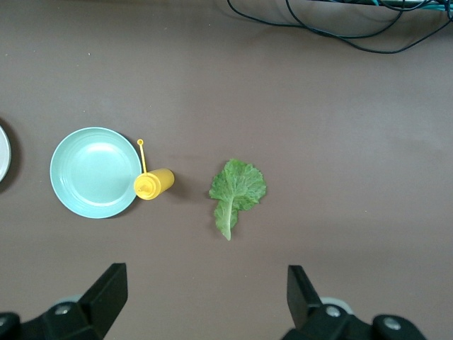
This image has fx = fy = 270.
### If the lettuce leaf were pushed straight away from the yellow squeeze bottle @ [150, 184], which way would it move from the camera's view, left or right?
Right.

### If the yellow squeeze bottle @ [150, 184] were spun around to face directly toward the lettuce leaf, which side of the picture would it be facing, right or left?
Right.

